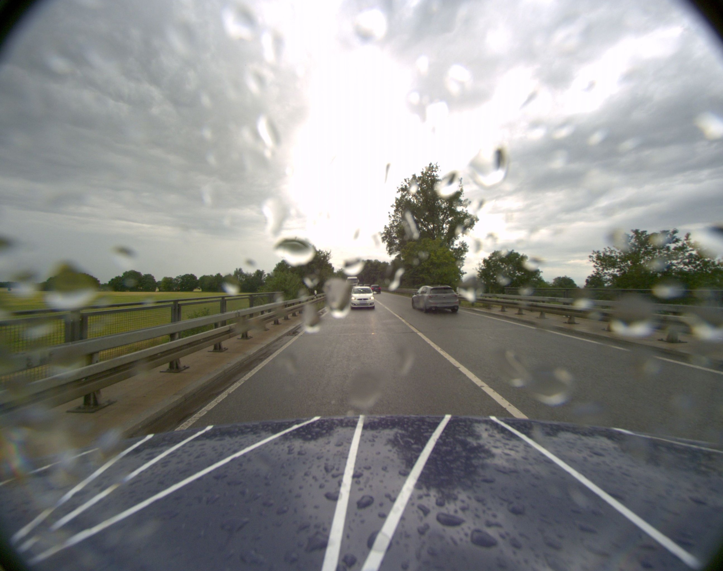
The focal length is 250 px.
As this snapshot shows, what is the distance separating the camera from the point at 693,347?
5870mm

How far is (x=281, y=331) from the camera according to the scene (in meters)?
9.08

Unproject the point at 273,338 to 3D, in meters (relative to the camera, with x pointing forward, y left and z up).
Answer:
(7.90, 2.77, -1.56)

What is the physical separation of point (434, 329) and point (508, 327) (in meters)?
2.79

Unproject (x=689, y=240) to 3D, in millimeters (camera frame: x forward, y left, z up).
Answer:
(23270, -29978, 4364)

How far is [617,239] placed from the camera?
1071 inches

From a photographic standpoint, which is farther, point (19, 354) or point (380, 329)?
point (19, 354)

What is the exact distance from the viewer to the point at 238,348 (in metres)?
6.59

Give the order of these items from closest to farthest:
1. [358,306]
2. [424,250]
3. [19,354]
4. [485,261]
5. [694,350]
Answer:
[694,350], [358,306], [19,354], [424,250], [485,261]

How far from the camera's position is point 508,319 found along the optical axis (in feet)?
36.3

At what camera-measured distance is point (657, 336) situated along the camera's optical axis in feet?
18.3

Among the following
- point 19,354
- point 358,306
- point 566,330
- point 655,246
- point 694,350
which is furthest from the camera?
point 655,246

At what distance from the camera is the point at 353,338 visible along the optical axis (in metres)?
7.95

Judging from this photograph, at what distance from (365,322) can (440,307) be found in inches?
137

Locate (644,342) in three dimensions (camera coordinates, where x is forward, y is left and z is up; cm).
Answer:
(641, -710, -136)

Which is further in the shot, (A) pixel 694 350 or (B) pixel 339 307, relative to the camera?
(B) pixel 339 307

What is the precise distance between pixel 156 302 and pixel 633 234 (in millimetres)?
106275

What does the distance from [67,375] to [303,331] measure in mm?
6716

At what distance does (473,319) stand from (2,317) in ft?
215

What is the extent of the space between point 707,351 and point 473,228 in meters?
50.6

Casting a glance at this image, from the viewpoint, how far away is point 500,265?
46.5 m

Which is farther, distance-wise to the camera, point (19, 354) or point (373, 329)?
point (19, 354)

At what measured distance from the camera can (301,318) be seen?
12.4 meters
